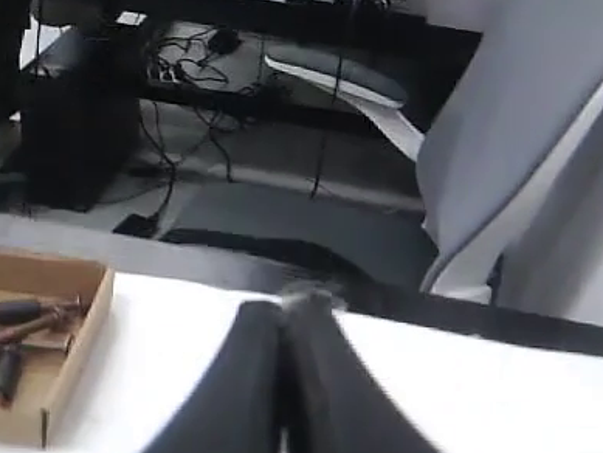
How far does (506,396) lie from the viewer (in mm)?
639

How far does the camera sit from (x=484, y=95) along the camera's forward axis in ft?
3.30

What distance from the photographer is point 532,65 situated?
0.89 metres

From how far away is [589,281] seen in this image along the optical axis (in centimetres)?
90.4

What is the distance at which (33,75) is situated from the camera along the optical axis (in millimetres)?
1671

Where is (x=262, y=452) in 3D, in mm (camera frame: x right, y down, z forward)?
(-4, 22, 79)

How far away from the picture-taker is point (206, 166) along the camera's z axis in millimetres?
2067

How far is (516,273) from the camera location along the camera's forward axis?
0.98 m

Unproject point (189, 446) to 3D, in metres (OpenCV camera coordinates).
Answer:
(-0.011, 0.022, 0.080)

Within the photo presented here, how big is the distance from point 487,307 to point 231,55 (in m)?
1.96

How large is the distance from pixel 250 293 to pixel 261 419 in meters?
0.62

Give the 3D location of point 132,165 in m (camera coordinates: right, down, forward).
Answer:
(-0.461, -0.167, 2.063)

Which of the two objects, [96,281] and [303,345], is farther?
[96,281]

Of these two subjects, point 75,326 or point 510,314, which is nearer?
point 75,326

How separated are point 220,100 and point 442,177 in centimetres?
129.8

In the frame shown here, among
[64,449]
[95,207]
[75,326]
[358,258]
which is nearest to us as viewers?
[64,449]

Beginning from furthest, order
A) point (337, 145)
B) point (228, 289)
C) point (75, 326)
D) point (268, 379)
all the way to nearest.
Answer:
point (337, 145) → point (228, 289) → point (75, 326) → point (268, 379)

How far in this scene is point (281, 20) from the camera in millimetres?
1296

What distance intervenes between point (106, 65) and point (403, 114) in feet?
2.82

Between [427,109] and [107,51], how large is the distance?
0.86 meters

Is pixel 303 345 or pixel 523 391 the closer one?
pixel 303 345

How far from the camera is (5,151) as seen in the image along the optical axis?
6.154 ft

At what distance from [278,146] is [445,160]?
1.18 meters
